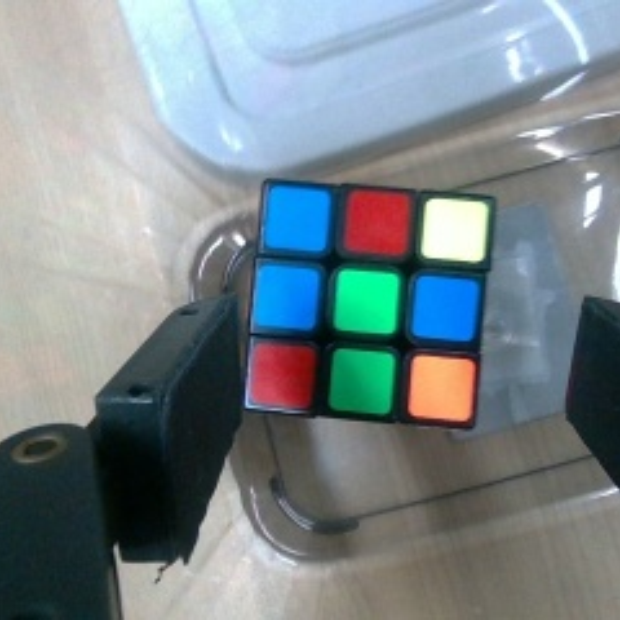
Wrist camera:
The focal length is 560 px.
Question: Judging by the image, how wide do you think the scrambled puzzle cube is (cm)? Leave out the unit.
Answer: 5

